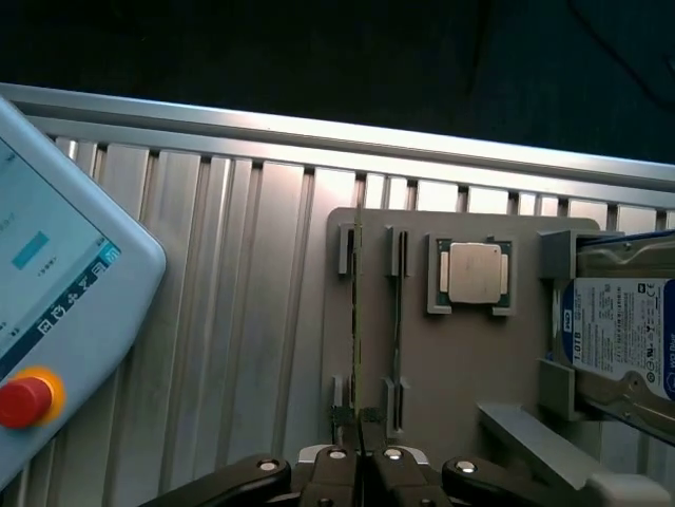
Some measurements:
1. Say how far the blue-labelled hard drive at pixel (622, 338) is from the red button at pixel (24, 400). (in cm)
My estimate is 35.1cm.
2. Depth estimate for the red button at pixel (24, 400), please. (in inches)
The camera is 9.7in from the red button at pixel (24, 400).
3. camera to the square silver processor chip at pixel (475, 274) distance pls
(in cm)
Depth: 29.5cm.
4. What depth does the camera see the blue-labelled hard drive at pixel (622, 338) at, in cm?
Around 23.0cm.
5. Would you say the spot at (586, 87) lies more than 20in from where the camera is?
Yes
